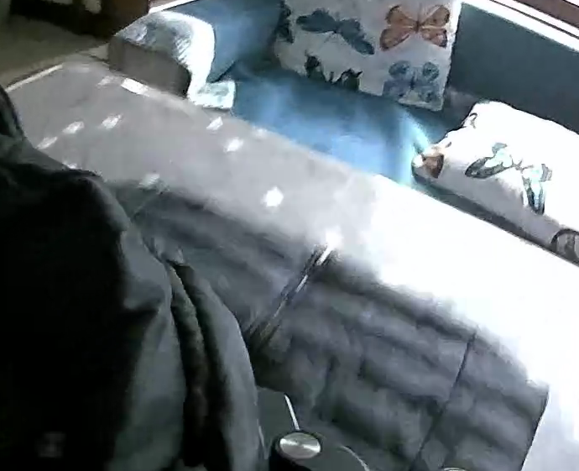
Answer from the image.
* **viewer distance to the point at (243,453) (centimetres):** 8.1
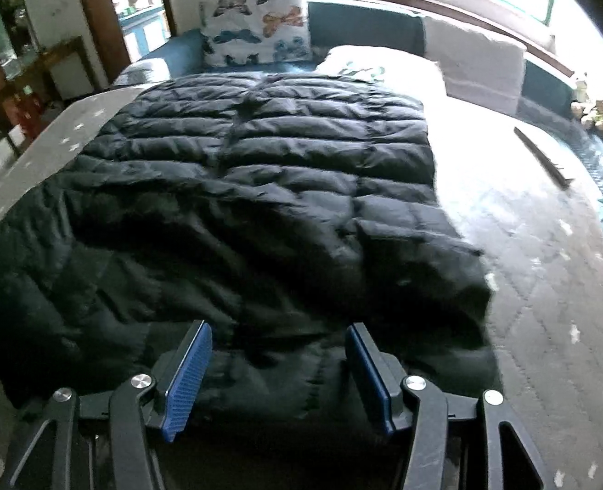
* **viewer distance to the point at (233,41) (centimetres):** 116.4
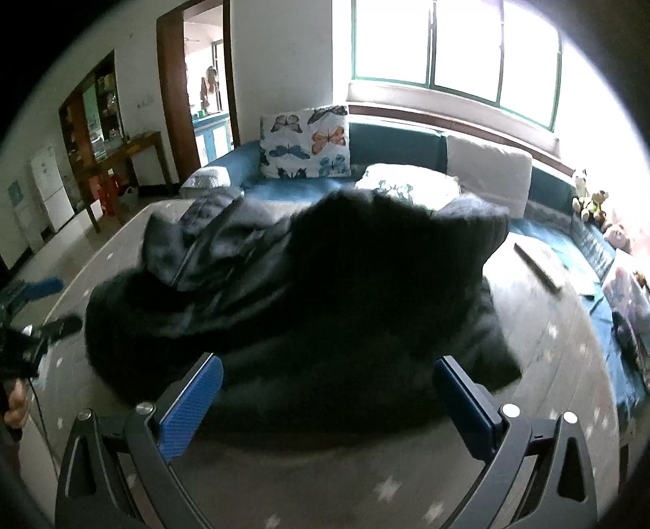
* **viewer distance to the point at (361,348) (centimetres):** 21.7
